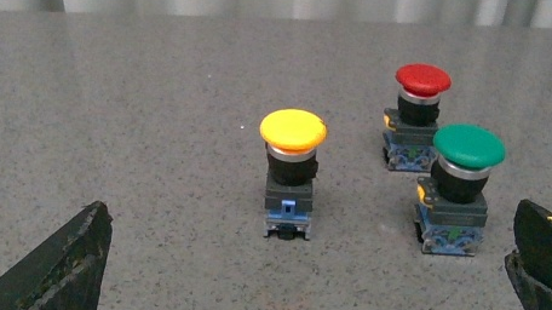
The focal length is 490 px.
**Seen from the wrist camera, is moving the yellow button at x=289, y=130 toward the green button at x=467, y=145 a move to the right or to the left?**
right

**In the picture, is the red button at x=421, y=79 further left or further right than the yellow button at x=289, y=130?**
right

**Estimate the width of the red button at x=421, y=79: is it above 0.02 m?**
yep

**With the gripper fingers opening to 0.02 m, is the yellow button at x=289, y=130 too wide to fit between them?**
yep

